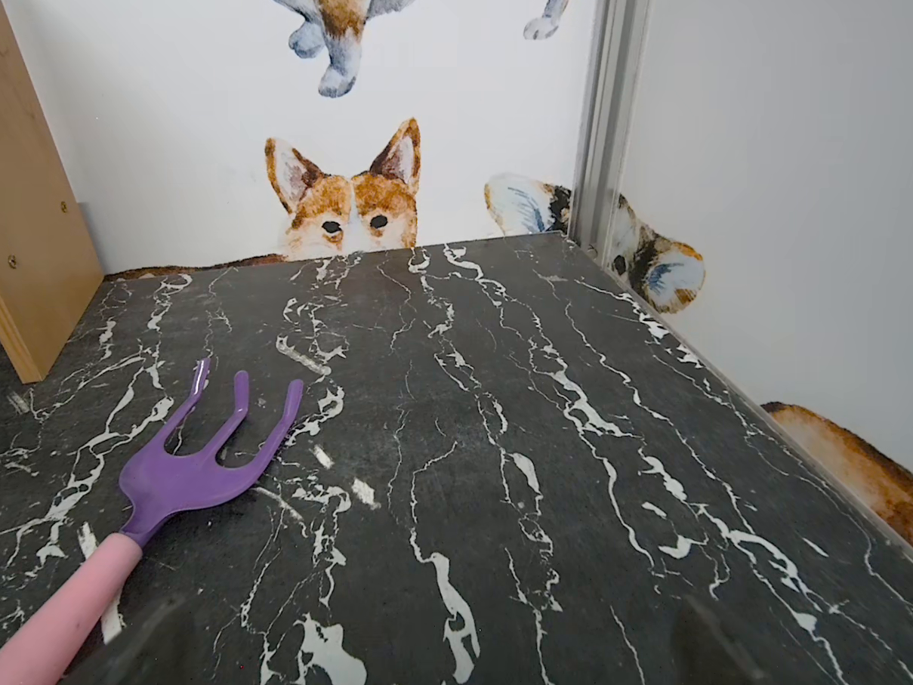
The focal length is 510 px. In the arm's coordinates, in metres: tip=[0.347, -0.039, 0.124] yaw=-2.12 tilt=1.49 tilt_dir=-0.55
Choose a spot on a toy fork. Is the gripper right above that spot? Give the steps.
Toy fork: at (194, 470)
Going straight down, the gripper lands: below the image
Gap right in the image ≈ -0.132 m
Gap up in the image ≈ 0.139 m
Image right, in the arm's axes = (cos(yaw), sin(yaw)) = (cos(-2.12), sin(-2.12)) = (-0.522, -0.853)
Image up, in the arm's axes = (-sin(yaw), cos(yaw)) = (0.853, -0.522)
Move = gap right * image right + gap up * image up = -0.132 * (-0.522, -0.853) + 0.139 * (0.853, -0.522) = (0.187, 0.040) m
New position = tip + move = (0.347, -0.039) + (0.187, 0.040) = (0.534, 0.001) m
Distance to move = sqrt(0.187^2 + 0.040^2) = 0.191 m
Lined up (within 0.02 m)? 0.191 >= 0.02, so no
